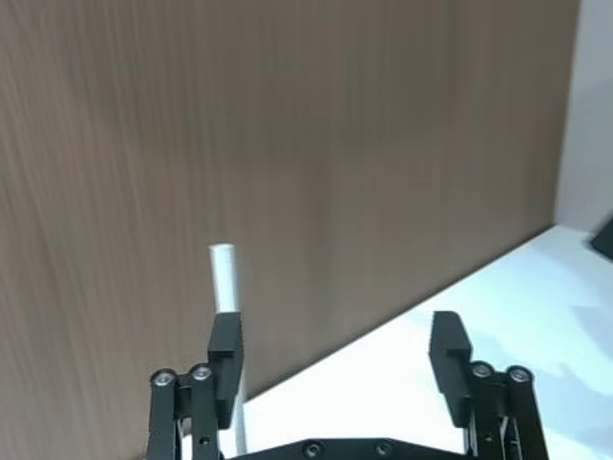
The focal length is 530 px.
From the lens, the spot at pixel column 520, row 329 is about 51.0 cm away.
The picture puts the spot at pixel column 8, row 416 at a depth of 30.3 cm.
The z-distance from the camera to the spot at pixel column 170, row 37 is 29.8 cm.
